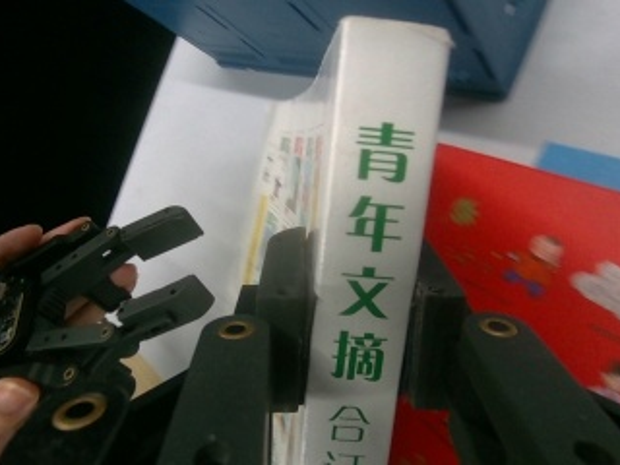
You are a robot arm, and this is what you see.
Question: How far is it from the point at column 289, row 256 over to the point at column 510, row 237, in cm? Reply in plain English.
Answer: About 10.2 cm, straight-line.

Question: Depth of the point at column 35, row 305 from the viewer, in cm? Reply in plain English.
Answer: Roughly 22.0 cm from the viewpoint.

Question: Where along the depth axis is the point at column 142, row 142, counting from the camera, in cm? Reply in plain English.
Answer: Depth: 42.0 cm.

